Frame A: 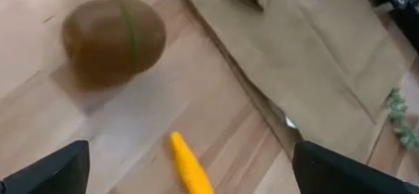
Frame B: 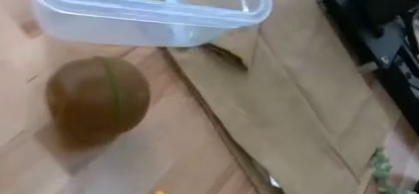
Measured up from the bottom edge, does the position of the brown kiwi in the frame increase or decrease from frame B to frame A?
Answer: Increase.
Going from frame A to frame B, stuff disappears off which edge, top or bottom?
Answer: Bottom.
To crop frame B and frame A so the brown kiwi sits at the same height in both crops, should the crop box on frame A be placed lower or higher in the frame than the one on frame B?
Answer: Higher.
